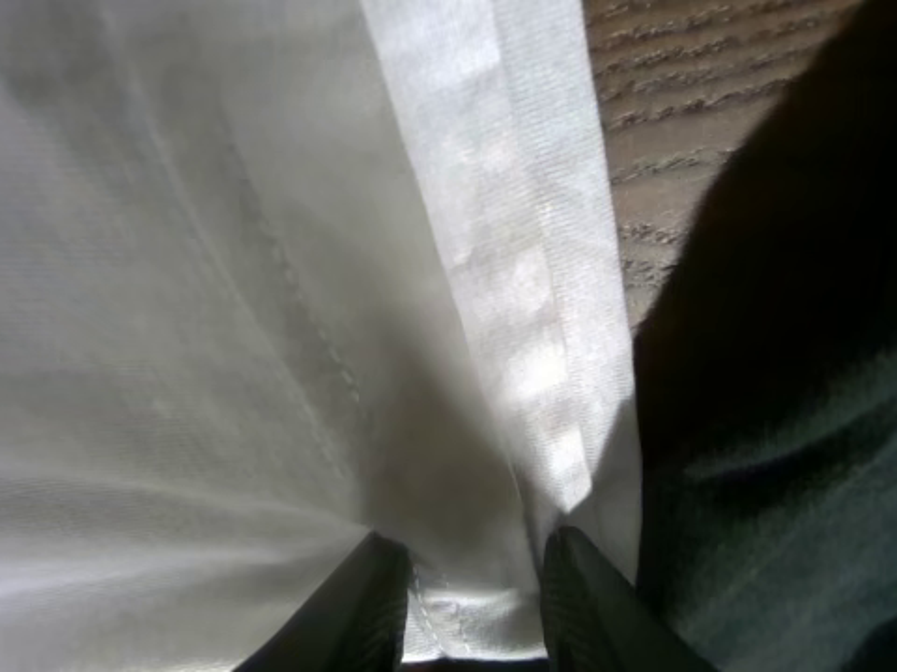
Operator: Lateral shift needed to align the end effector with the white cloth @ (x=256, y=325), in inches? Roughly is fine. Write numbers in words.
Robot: one inch left
